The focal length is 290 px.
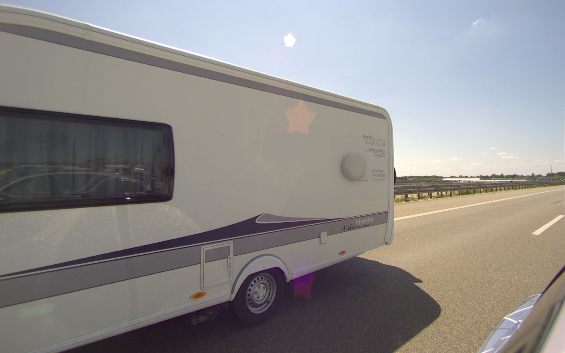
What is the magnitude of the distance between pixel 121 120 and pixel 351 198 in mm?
2911

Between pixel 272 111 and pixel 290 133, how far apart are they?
332 mm

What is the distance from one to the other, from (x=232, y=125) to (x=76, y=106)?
1199 millimetres

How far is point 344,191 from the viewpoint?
3.88m

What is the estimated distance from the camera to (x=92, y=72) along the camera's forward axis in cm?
199

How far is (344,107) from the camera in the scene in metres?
3.86

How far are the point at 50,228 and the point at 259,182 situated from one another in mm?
1660

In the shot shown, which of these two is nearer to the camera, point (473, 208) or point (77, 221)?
point (77, 221)

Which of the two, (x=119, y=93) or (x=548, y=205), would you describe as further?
(x=548, y=205)

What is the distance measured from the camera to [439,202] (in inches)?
649

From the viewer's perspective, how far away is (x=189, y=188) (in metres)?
2.56

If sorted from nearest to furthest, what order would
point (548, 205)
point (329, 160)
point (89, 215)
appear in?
1. point (89, 215)
2. point (329, 160)
3. point (548, 205)

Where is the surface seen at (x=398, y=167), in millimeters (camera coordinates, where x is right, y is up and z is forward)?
(1966, 92, 4793)

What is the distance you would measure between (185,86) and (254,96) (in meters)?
0.72

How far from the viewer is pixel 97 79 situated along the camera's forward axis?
6.62 ft

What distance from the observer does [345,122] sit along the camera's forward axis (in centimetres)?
391

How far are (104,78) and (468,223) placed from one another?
34.1 ft

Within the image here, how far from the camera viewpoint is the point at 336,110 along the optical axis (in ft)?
12.4

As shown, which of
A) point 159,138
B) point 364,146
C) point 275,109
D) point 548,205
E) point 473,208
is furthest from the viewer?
point 548,205

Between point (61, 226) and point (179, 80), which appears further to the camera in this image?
point (179, 80)

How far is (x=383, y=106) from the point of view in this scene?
448cm

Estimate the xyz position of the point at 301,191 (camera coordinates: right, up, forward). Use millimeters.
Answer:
(263, -202, 3364)

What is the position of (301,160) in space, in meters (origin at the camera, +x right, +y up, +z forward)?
(0.26, 0.14, 3.34)
